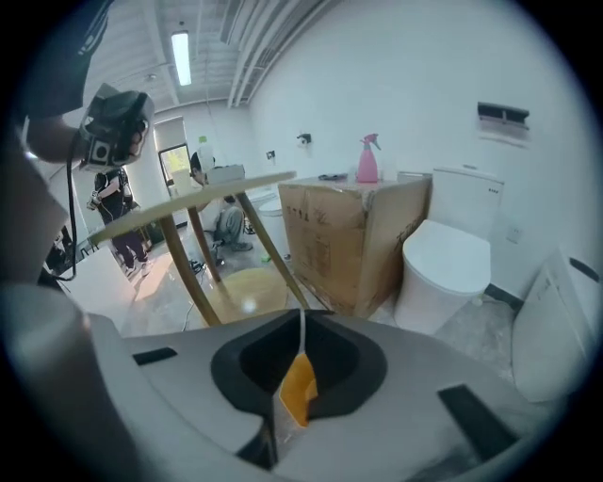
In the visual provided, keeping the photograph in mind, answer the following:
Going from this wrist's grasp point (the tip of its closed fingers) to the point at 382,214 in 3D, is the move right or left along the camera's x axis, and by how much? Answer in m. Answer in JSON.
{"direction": "right", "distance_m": 0.231}

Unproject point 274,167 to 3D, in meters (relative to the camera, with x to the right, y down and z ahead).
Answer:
(-0.516, -1.309, 2.431)

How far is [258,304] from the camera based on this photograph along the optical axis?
0.529 m

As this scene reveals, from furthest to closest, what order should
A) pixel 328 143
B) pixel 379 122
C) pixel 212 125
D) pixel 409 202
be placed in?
pixel 212 125, pixel 328 143, pixel 379 122, pixel 409 202

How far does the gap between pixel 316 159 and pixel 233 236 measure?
128.6 cm

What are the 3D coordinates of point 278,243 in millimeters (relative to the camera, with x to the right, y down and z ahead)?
(-191, 39, 1104)

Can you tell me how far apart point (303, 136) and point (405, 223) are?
1509 mm

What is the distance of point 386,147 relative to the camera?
858 mm

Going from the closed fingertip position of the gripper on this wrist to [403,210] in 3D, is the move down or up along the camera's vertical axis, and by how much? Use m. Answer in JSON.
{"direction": "up", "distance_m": 0.154}

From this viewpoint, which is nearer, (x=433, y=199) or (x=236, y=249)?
(x=433, y=199)

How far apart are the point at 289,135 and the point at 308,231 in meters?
1.828

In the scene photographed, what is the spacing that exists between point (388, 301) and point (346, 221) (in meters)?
0.594

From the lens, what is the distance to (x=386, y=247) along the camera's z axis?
1.506 feet

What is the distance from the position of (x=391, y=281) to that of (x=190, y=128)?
419.4 cm

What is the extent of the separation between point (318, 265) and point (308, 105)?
172.6cm

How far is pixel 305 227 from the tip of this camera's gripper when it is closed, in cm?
50.8

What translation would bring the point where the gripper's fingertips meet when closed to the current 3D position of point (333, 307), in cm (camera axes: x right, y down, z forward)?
(15.5, 28.6, 54.7)

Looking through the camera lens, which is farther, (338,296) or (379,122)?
(379,122)

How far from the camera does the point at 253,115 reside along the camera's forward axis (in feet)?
7.869

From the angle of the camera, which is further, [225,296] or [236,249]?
[236,249]

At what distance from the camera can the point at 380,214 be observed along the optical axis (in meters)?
0.365

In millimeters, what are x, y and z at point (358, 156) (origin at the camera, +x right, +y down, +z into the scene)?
(478, -704, 1086)

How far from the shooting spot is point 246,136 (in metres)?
2.814

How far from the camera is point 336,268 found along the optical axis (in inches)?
20.31

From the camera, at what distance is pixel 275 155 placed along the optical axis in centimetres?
226.7

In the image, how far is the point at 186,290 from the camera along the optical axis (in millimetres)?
955

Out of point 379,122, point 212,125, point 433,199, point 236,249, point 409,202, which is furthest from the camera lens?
point 212,125
